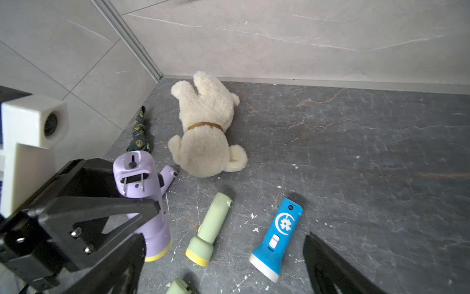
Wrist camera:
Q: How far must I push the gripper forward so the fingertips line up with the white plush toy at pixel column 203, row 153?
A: approximately 22.5 cm
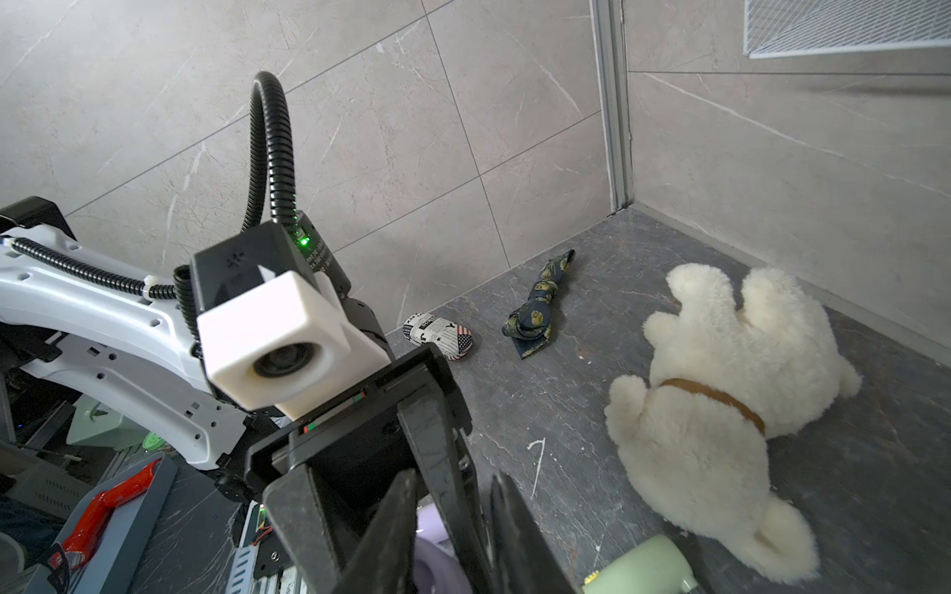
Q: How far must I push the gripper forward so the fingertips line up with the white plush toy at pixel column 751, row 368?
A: approximately 17.5 cm
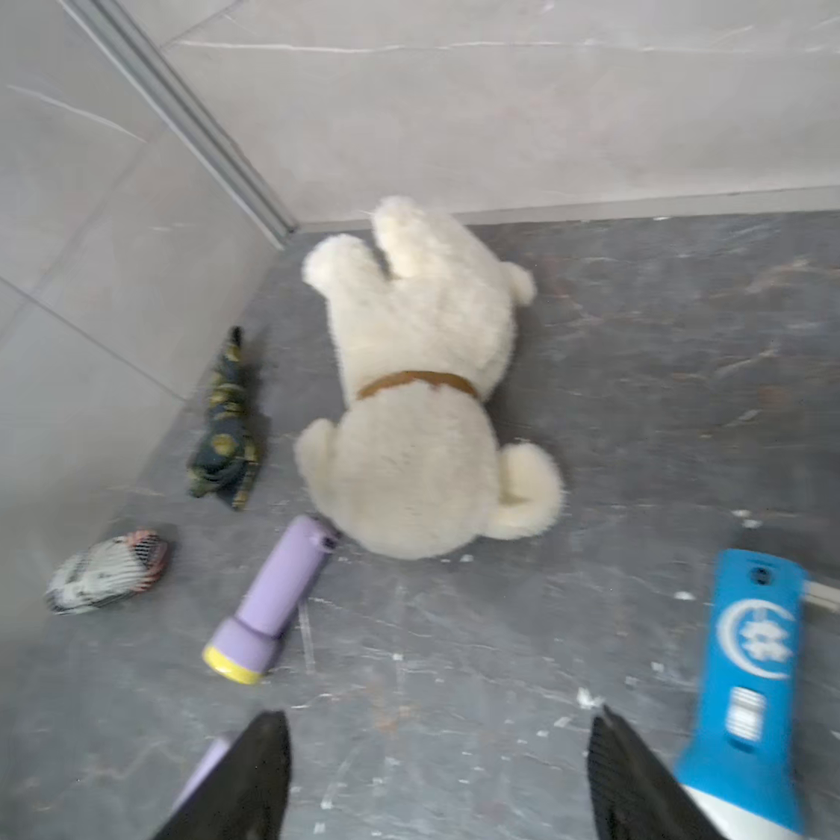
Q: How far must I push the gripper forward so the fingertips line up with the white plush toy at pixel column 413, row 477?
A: approximately 19.1 cm
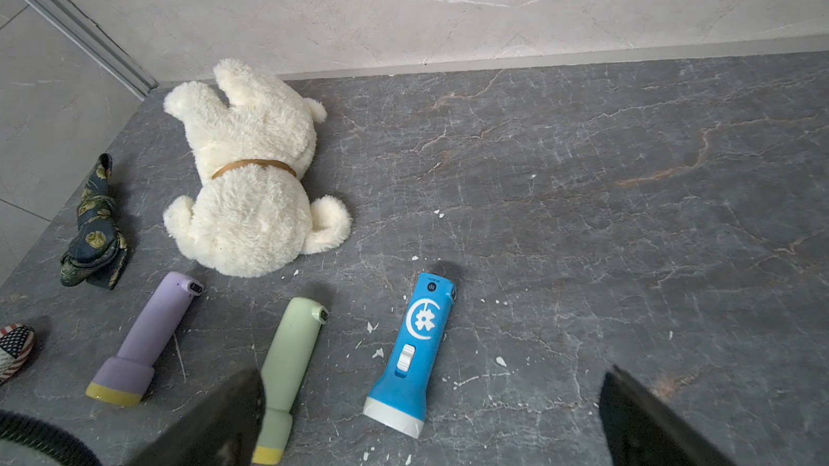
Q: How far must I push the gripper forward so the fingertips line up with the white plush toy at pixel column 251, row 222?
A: approximately 21.7 cm
